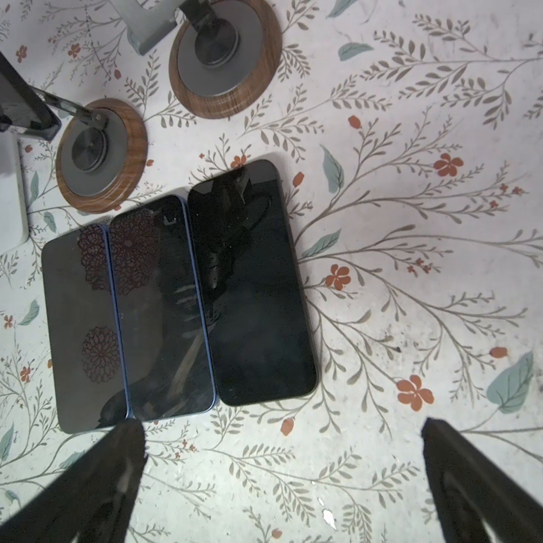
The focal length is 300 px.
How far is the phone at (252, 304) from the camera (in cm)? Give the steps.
Real size ~ 14.6 cm
Edges: (228, 172), (270, 400)
Apparent size = sqrt((270 - 228)**2 + (400 - 172)**2) = 232 px
Depth = focal length * real size / apparent size = 300 * 14.6 / 232 = 18.9 cm
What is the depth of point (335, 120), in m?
0.205
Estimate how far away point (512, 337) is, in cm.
16.3
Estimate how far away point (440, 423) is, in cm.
8.8
